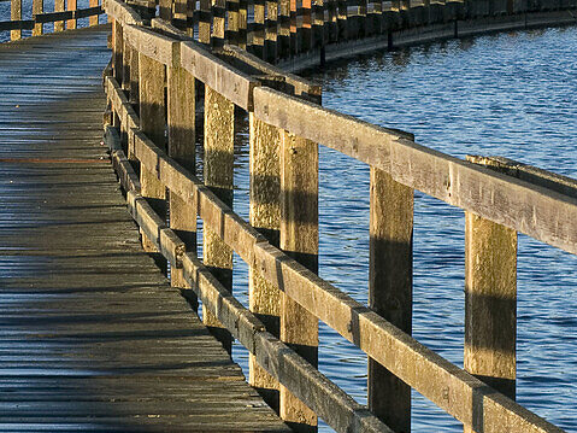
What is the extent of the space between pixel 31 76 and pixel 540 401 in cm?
2115

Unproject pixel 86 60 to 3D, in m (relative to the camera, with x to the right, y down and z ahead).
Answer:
(-2.22, -1.71, 47.90)

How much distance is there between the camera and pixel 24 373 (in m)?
15.9

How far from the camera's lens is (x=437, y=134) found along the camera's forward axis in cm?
4785

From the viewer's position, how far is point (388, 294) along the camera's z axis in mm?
12157

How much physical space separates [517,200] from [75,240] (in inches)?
500

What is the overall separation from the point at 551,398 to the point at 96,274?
3574mm

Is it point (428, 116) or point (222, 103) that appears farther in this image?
point (428, 116)

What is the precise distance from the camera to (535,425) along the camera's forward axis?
9471mm

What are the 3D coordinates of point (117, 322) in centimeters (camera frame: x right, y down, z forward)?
(-70, 43, 1784)

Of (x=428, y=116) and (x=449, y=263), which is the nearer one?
(x=449, y=263)

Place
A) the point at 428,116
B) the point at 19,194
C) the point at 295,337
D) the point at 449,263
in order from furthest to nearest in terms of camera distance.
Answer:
the point at 428,116 → the point at 449,263 → the point at 19,194 → the point at 295,337

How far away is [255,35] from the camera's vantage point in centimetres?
5678

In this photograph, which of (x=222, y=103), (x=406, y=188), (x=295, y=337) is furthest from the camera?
(x=222, y=103)

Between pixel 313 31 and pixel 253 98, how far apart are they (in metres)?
50.1

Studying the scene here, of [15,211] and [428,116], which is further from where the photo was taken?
[428,116]

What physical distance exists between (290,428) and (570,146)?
3170 cm

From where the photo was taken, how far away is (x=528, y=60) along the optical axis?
70.1 metres

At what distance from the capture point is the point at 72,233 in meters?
22.7

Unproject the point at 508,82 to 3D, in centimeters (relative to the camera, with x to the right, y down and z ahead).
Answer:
(312, -189, 6172)

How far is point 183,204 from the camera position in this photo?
62.4 feet

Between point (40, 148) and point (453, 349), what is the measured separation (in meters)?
6.10

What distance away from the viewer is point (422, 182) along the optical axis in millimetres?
10962
